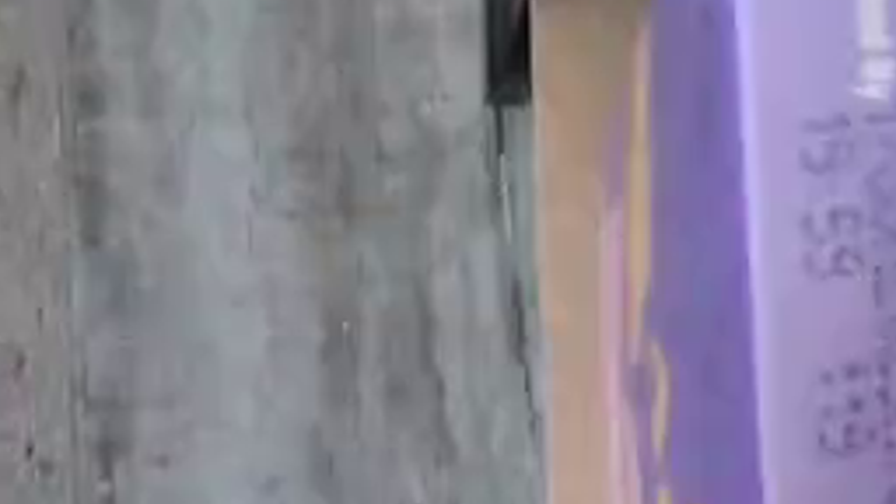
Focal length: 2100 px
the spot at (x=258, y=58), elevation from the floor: 0.0 cm
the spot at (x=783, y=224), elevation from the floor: 27.4 cm
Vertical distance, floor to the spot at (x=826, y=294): 27.4 cm
